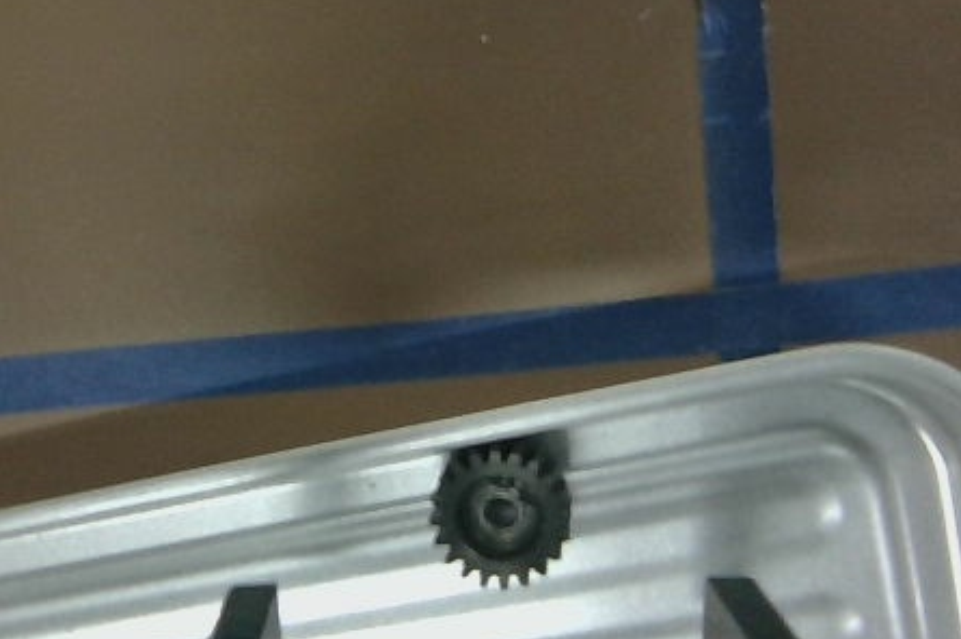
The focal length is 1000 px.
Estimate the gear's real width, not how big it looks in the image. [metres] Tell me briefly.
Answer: The gear has a width of 0.021 m.
